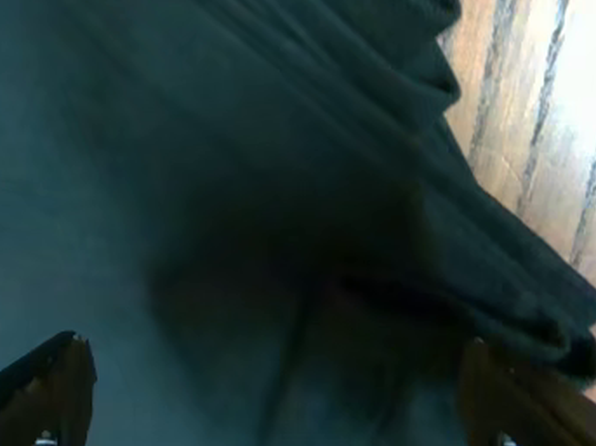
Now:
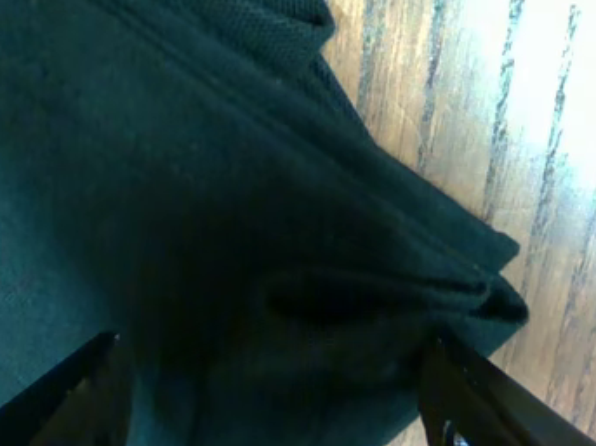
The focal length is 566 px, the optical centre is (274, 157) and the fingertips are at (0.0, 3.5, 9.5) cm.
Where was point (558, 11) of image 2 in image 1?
out of view
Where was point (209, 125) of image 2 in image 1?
[339, 158]
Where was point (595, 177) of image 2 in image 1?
out of view
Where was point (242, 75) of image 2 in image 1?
[380, 129]
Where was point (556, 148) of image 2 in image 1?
out of view
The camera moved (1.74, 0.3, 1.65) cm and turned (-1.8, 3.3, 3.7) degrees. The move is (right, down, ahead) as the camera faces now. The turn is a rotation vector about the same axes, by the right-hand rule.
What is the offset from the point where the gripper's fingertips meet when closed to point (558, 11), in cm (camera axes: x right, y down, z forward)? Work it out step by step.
In image 1: out of view, so can't triangulate
Estimated depth ≈ 8.9 cm
Right of the camera = (x - centre x) × depth / focal length = (558 - 274) × 8.9 / 566 = 4.5 cm
Down from the camera = (y - centre y) × depth / focal length = (11 - 157) × 8.9 / 566 = -2.3 cm
Offset = (right, down, depth) - fingertips = (4.5, -2.3, 8.9) - (0.0, 3.5, 9.5) = (4.5, -5.8, -0.6) cm
Would the fingertips close on that exact spot? no
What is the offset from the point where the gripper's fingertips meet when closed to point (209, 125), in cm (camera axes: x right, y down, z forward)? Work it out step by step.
In image 1: (339, 158)
Lens distortion: small
Without the rotation = (339, 158) rotated by (1.8, -3.3, -3.7) degrees = (306, 137)
Disparity in x = 306 - 209 = 97 px
Pixels from centre = 306 - 274 = 32 px
Depth = (focal length × move right - pixels from centre × move ahead) / disparity = (566 × 1.74 - 32 × 1.65) / 97 = (984.84 - 52.8) / 97 = 932.04 / 97 = 9.6 cm
Right of the camera = (x - centre x) × depth / focal length = (209 - 274) × 9.6 / 566 = -1.1 cm
Down from the camera = (y - centre y) × depth / focal length = (125 - 157) × 9.6 / 566 = -0.5 cm
Offset = (right, down, depth) - fingertips = (-1.1, -0.5, 9.6) - (0.0, 3.5, 9.5) = (-1.1, -4.0, 0.1) cm
Would the fingertips close on that exact spot? no
